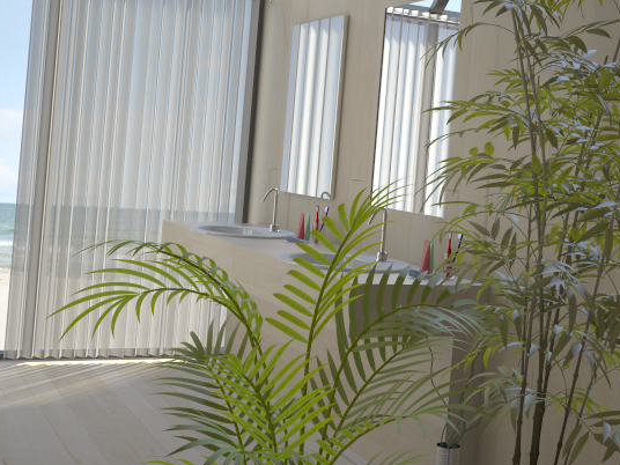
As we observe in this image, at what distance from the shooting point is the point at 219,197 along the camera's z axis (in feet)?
19.0

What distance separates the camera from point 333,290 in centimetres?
203

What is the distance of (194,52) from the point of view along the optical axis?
5.60m

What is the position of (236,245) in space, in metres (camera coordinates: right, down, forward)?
(-0.31, 0.05, 4.44)

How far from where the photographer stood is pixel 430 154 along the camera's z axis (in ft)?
13.1

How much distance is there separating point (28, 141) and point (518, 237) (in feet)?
9.57

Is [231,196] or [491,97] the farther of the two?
[231,196]

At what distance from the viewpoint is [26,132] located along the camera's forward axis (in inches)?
211

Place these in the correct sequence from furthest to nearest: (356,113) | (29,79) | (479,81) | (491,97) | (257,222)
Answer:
(257,222), (29,79), (356,113), (479,81), (491,97)

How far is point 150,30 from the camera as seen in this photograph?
554 centimetres

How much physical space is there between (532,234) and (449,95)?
79 centimetres

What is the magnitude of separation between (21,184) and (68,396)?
1174 mm

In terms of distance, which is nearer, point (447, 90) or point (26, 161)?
point (447, 90)

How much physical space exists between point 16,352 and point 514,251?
373 cm

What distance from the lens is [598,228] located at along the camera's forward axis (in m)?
2.01

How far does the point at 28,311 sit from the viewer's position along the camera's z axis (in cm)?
546

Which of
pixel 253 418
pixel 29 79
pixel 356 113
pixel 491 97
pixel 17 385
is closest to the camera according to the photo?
pixel 253 418

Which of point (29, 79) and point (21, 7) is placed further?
point (21, 7)

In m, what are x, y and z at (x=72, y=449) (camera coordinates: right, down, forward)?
(-0.89, 0.81, 4.06)

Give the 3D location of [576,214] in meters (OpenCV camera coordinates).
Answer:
(0.62, -0.04, 2.35)

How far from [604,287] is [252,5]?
130 inches

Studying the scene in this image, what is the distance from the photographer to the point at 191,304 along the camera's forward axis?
580 centimetres

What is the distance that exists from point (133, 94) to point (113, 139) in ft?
0.87
